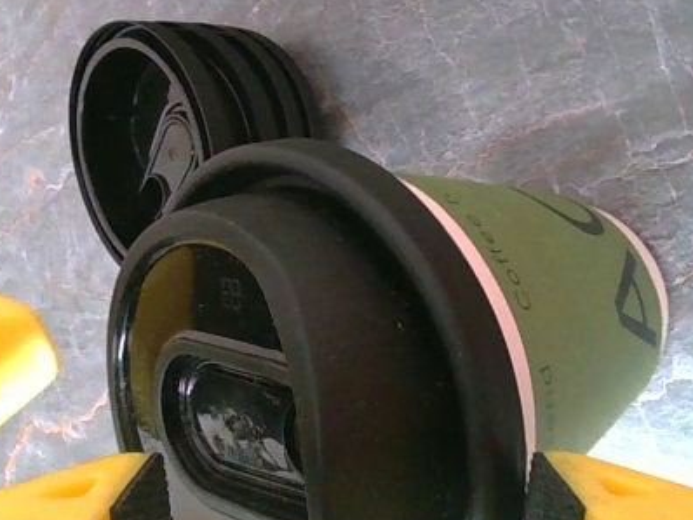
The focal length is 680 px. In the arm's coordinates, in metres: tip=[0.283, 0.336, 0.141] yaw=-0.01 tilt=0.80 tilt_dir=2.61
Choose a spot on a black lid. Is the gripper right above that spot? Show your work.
Black lid: at (302, 390)
Where the gripper would land: (345, 483)
Offset right in the picture ≈ -0.002 m
Offset up in the picture ≈ 0.014 m
Picture right, in the arm's axes = (cos(yaw), sin(yaw)) = (cos(-0.01), sin(-0.01)) = (1.000, -0.010)
Picture up, in the arm's axes = (-sin(yaw), cos(yaw)) = (0.010, 1.000)
Move = offset right * picture right + offset up * picture up = -0.002 * (1.000, -0.010) + 0.014 * (0.010, 1.000) = (-0.002, 0.014) m
New position = tip + move = (0.283, 0.336) + (-0.002, 0.014) = (0.281, 0.350) m
Distance to move = sqrt((-0.002)^2 + 0.014^2) = 0.014 m
Lined up (within 0.02 m)? 0.014 < 0.02, so yes
